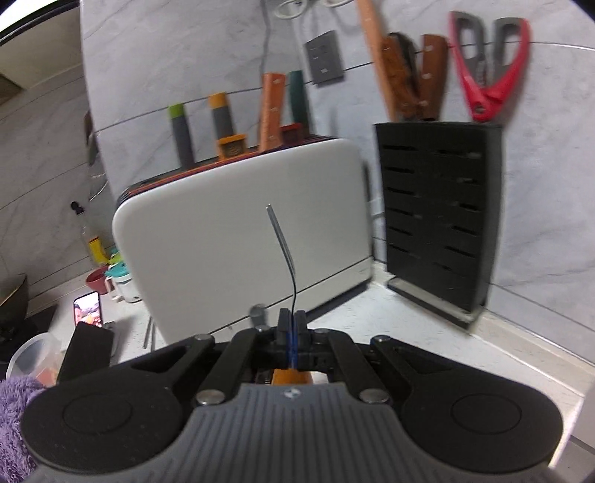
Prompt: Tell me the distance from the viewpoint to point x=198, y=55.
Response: about 36.5 centimetres

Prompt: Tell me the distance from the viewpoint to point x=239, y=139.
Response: about 35.3 centimetres

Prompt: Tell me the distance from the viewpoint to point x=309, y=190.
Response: about 38.2 centimetres

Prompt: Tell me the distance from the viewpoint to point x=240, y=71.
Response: about 41.0 centimetres

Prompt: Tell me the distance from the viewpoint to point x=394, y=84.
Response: about 27.4 centimetres

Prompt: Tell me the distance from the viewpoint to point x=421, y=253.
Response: about 33.7 centimetres

